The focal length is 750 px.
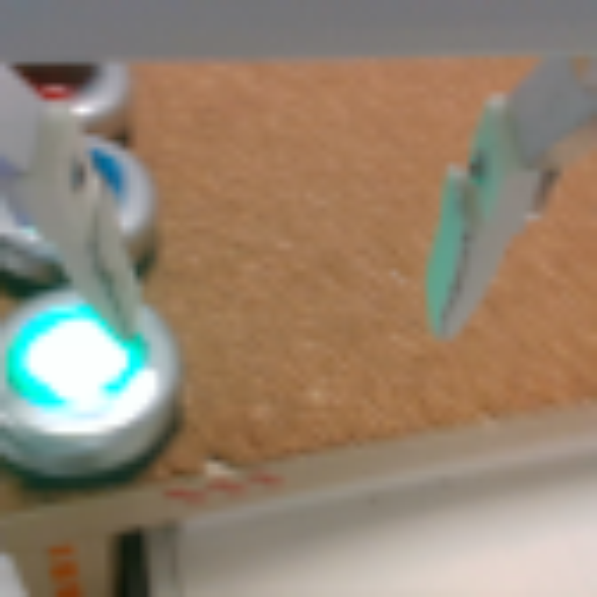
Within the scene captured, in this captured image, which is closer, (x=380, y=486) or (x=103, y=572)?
(x=103, y=572)

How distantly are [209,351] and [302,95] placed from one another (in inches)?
7.07

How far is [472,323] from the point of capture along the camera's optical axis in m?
0.337

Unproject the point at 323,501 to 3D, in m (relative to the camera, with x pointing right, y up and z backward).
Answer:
(0.009, -0.103, -0.381)

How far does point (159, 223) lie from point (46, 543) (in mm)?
144

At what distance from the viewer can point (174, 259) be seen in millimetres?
334

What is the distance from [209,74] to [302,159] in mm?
80

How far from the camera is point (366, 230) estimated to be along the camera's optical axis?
1.189ft

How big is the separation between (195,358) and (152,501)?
58 mm

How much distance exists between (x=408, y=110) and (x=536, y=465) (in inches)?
8.31

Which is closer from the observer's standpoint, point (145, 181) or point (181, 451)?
point (181, 451)

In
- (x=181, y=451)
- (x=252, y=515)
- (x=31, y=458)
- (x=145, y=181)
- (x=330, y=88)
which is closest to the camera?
(x=31, y=458)

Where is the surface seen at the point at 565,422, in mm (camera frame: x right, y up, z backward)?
(112, -53, -325)

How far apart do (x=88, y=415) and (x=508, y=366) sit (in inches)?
7.02

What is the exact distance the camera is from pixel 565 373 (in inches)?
12.91

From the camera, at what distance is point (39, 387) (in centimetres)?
24.5

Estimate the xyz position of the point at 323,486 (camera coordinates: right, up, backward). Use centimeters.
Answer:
(0.7, -7.8, -31.3)

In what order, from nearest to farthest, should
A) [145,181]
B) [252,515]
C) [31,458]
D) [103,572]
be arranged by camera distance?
[31,458] → [145,181] → [103,572] → [252,515]

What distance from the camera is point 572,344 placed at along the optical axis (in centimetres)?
33.8

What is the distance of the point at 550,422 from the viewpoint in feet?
1.055

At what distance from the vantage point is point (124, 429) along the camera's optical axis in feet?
0.810

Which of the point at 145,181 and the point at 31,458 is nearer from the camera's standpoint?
the point at 31,458

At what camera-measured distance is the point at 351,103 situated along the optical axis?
0.421m
